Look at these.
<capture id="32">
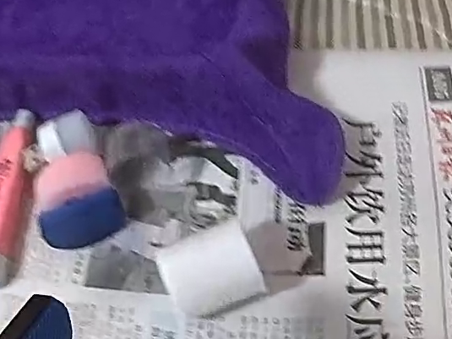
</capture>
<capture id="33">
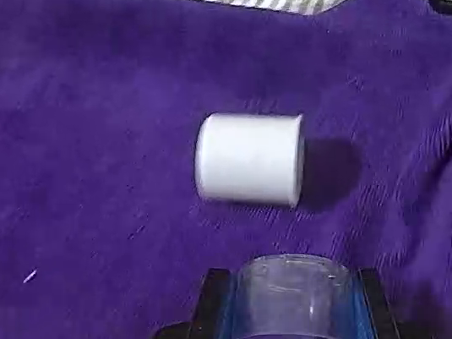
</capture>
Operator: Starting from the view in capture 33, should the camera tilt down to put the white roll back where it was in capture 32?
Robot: no
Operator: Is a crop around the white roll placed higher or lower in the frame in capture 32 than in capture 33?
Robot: lower
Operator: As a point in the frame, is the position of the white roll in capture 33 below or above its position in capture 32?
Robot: above
